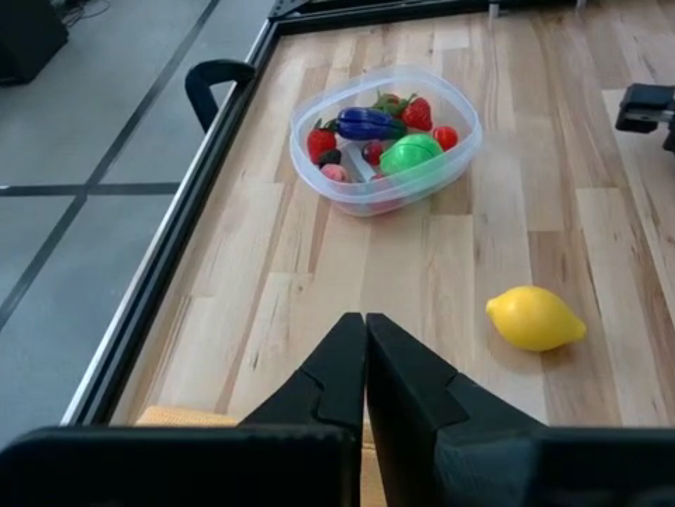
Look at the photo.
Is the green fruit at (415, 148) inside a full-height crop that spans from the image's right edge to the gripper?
yes
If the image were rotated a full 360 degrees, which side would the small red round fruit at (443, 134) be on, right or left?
right
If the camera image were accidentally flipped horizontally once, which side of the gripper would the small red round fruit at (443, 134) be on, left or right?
left
